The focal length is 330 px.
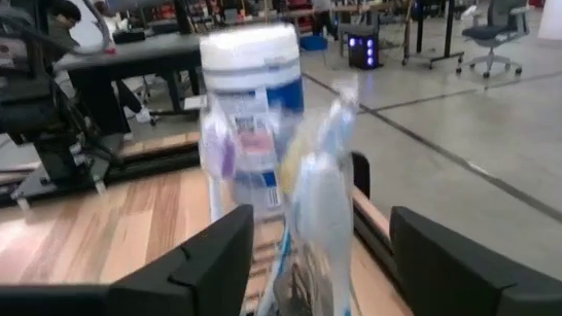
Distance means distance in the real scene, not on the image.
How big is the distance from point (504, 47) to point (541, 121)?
9.650 ft

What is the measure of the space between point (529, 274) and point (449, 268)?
0.014 metres

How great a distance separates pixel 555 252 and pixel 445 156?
3.213 ft

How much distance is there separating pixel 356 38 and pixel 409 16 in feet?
2.560

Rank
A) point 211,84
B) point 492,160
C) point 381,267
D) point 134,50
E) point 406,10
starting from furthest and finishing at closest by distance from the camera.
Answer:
point 406,10 > point 492,160 > point 134,50 > point 211,84 > point 381,267

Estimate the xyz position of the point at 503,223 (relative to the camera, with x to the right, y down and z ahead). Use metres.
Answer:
(1.104, 0.326, 1.605)

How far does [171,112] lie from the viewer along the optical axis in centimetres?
358.3

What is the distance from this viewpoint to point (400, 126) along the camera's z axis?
2.853 m

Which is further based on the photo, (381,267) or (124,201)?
(124,201)

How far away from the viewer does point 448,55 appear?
4472 millimetres

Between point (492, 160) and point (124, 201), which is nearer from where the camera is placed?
point (124, 201)

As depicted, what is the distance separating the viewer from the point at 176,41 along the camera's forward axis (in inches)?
42.76

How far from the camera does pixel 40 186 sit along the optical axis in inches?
20.26

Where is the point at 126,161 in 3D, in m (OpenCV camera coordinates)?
(-0.269, 0.006, 0.586)

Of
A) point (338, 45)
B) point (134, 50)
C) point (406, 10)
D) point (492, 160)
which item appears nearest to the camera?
point (134, 50)

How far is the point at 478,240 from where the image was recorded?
60.07 inches

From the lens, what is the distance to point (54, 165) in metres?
0.514

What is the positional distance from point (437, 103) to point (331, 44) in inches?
102.31

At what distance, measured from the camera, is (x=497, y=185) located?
74.84 inches

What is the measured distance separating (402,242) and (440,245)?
0.75 inches

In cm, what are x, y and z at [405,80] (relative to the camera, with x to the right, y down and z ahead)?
(156.1, -97.0, 415.2)

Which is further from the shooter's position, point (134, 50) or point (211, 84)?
point (134, 50)

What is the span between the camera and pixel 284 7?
520.9cm
